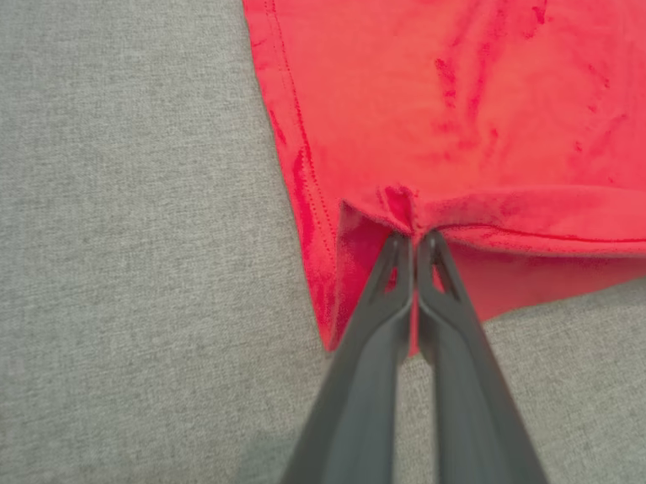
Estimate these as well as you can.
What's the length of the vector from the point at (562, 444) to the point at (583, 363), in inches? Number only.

1.4

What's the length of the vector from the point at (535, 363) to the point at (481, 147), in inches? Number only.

4.3

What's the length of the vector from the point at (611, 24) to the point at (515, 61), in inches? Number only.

3.5

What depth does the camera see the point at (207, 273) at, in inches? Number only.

7.0

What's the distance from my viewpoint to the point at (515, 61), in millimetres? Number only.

232

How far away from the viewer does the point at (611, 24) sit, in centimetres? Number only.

24.3

